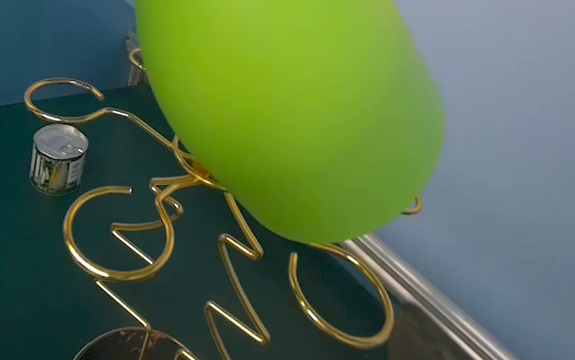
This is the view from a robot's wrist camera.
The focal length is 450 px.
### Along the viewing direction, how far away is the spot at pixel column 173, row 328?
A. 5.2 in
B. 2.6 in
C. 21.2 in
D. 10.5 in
C.

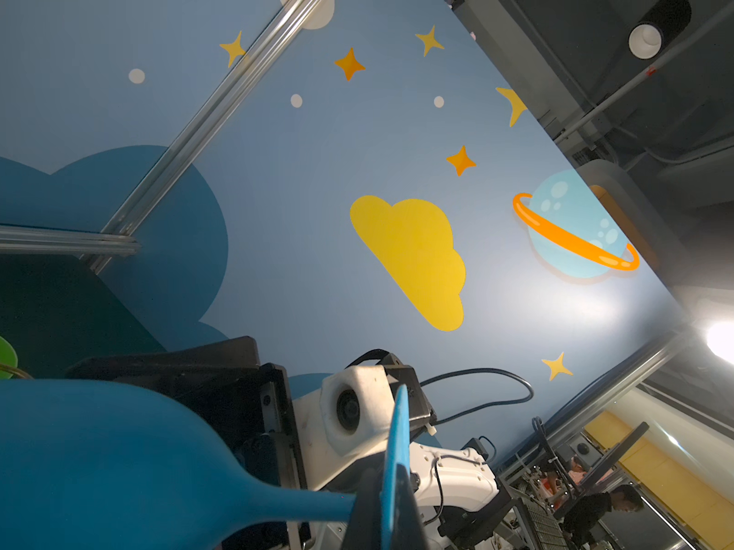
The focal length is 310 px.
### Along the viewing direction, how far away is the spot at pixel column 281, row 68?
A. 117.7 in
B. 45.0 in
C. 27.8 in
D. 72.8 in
C.

